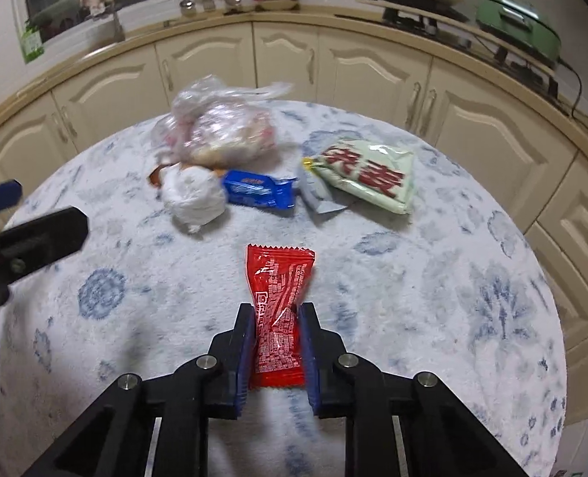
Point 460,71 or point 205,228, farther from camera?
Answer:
point 460,71
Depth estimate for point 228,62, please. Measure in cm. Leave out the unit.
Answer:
88.1
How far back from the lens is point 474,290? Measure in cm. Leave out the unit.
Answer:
13.0
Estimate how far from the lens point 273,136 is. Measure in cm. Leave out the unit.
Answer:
18.4
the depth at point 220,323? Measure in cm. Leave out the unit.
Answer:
11.9
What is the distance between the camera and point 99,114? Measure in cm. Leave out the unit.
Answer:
67.7
